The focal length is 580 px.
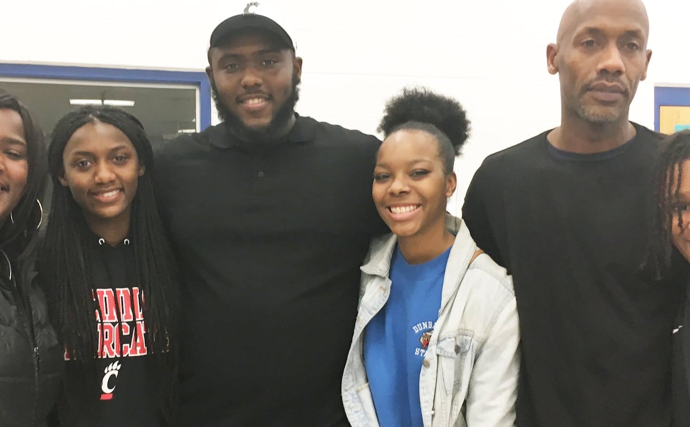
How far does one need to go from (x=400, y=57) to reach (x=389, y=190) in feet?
4.77

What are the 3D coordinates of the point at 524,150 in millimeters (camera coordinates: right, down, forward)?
(511, -179, 1680)

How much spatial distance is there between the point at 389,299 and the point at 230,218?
504 mm

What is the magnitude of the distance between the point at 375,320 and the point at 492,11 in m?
1.96

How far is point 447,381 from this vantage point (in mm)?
1476

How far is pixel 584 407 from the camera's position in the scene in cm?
147

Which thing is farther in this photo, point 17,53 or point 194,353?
point 17,53

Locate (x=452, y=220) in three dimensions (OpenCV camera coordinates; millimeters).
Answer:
(311, 20, 1694)

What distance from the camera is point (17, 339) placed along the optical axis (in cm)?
129

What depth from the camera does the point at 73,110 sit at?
1.64m

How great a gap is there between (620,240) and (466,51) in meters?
1.70

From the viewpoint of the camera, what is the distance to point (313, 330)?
5.33 ft

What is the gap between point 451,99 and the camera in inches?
73.1

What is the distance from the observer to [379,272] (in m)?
1.63

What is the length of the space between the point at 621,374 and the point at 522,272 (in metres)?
0.34

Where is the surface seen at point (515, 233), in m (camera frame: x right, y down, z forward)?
(0.46, 0.05, 1.58)

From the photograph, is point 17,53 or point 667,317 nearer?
point 667,317

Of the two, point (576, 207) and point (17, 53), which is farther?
point (17, 53)

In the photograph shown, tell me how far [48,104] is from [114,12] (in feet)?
1.69

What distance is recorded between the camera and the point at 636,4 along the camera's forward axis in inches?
61.3

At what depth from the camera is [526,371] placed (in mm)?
1528
